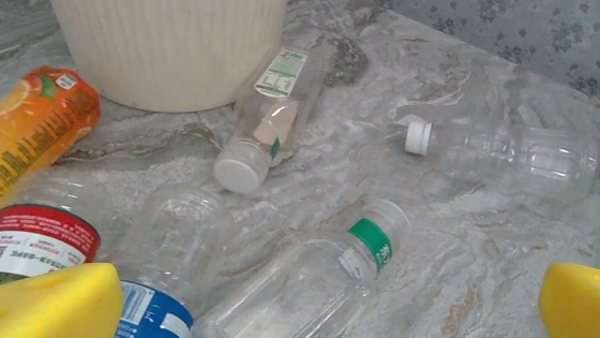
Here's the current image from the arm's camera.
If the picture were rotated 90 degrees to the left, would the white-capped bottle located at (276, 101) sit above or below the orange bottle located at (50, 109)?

above

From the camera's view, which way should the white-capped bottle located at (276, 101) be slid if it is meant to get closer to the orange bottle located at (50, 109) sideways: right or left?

left

